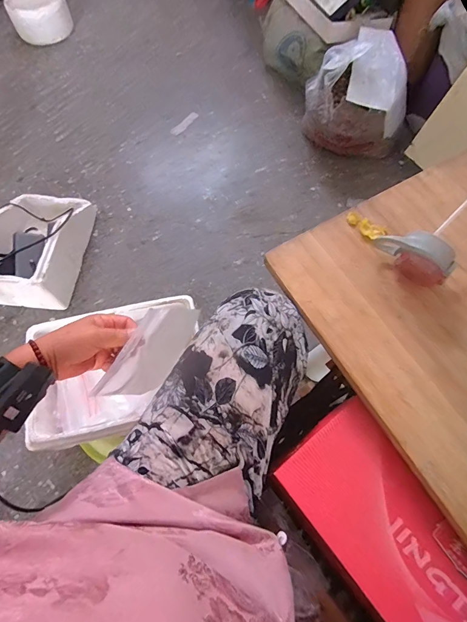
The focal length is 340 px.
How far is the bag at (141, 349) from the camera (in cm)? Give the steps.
Edges: (183, 302), (121, 394)
Physical size ~ 16.3 cm
Size in the image = sqrt((183 - 121)**2 + (394 - 302)**2) = 111 px
Depth = focal length * physical size / size in the image = 340 * 16.3 / 111 = 49.9 cm
